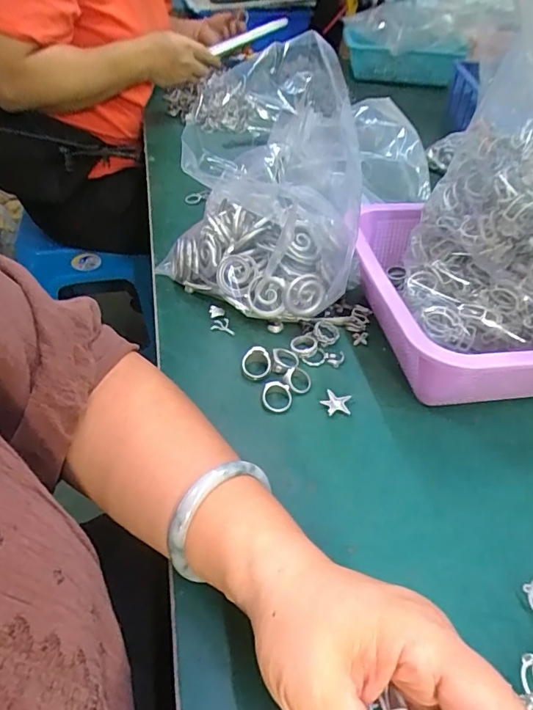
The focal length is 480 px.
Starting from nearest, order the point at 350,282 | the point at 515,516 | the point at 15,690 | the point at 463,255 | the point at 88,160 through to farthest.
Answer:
the point at 15,690
the point at 515,516
the point at 463,255
the point at 350,282
the point at 88,160

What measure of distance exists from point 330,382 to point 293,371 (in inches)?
1.34

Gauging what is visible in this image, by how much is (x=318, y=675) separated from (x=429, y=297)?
0.898 feet

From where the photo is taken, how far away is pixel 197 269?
1.445 ft

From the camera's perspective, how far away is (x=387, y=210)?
1.533ft

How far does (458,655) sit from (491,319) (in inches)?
9.78

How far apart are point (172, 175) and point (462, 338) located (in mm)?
450

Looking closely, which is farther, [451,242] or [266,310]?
[266,310]

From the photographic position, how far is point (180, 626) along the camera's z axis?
25.7cm

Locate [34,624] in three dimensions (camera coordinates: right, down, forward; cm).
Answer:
(-8.5, 9.9, 17.5)

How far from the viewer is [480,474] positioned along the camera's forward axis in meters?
0.341

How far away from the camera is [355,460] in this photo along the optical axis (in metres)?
0.346

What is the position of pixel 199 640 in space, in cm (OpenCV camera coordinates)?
(-3.6, 15.3, 25.6)

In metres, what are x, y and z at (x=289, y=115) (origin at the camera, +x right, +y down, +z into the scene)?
(0.017, -0.173, 0.346)

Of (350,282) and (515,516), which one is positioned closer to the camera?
(515,516)

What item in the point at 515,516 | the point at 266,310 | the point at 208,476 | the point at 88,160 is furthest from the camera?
the point at 88,160

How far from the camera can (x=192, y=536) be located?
9.41 inches

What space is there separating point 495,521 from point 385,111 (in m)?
0.511

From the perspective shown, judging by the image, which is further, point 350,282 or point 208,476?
point 350,282

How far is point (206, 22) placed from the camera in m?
0.836

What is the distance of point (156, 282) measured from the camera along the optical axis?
1.576 ft

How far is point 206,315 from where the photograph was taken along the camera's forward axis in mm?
449

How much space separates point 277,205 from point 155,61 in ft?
1.478
